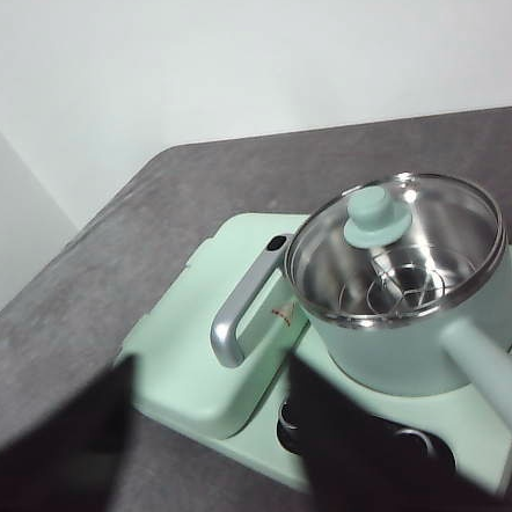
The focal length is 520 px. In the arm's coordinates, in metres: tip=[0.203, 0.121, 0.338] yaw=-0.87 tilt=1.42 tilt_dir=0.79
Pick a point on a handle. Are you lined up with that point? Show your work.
Handle: pixel (225, 343)
Spot straight below the gripper: below the picture
Error right in the picture ≈ -0.086 m
Error up in the picture ≈ 0.239 m
Picture right, in the arm's axes = (cos(yaw), sin(yaw)) = (cos(-0.87), sin(-0.87)) = (0.645, -0.764)
Picture up, in the arm's axes = (-sin(yaw), cos(yaw)) = (0.764, 0.645)
Move = error right × picture right + error up × picture up = -0.086 × (0.645, -0.764) + 0.239 × (0.764, 0.645) = (0.127, 0.220) m
Goal = tip + move = (0.203, 0.121) + (0.127, 0.220) = (0.330, 0.341) m
Length of the move = √(0.127² + 0.220²) = 0.254 m
Lined up (within 0.02 m)? 0.254 ≥ 0.02, so no
